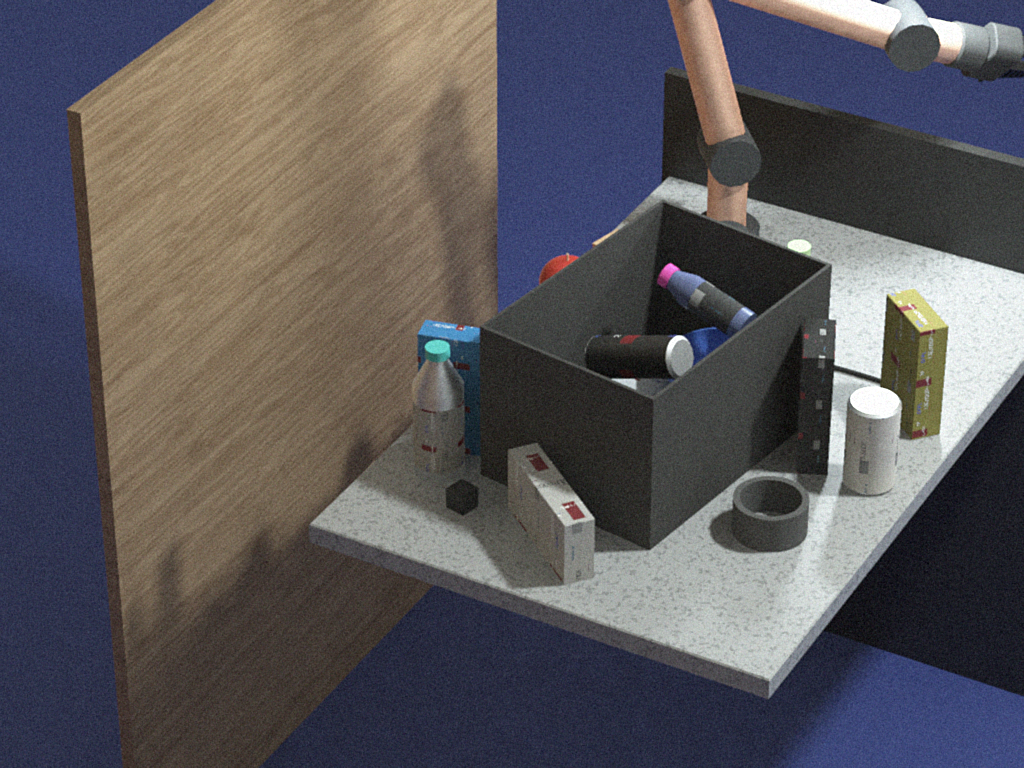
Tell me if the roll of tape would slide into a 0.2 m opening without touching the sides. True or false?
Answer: true
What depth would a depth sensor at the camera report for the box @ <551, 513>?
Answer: The camera is 4.01 m from the box @ <551, 513>.
